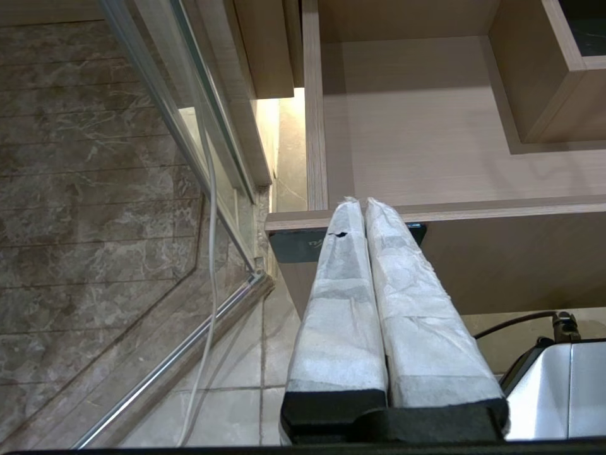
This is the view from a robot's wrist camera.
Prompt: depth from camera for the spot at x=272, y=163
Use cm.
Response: 67.6 cm

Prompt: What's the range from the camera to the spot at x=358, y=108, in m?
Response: 0.487 m

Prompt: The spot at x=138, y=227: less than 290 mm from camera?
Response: No

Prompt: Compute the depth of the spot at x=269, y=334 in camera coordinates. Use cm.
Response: 58.9 cm

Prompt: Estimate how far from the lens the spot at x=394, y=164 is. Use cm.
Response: 44.8 cm

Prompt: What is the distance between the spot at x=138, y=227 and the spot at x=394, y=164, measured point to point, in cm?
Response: 42.1 cm

